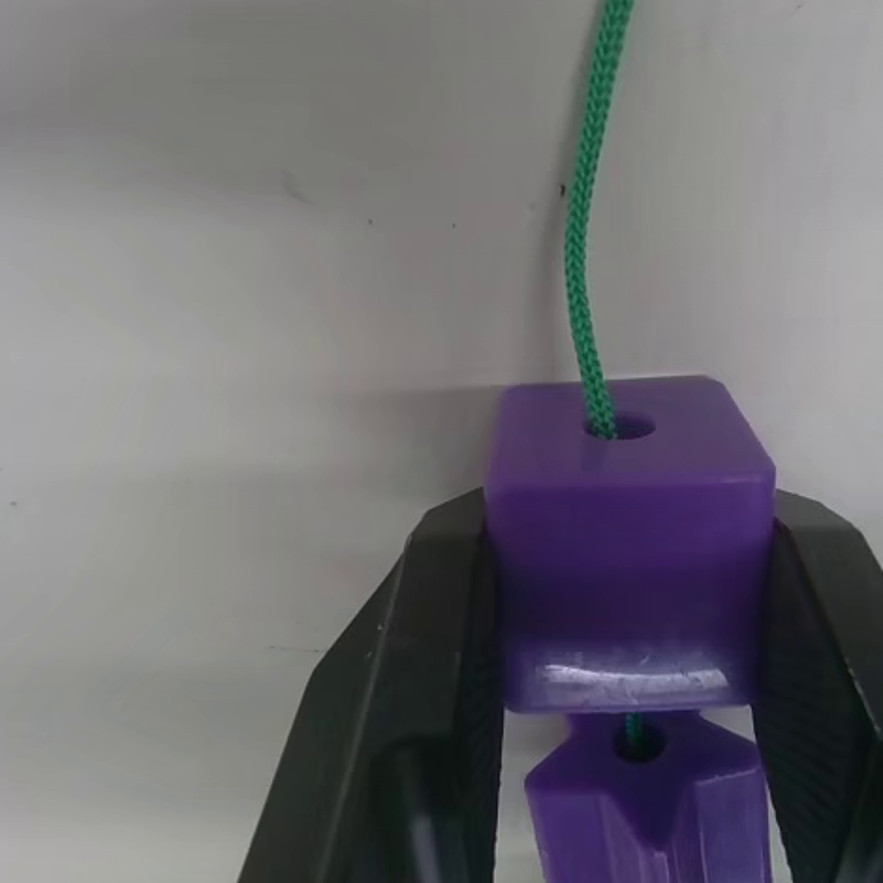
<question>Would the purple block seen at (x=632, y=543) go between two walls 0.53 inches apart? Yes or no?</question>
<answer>no</answer>
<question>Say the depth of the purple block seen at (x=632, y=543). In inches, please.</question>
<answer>approximately 3.0 inches</answer>
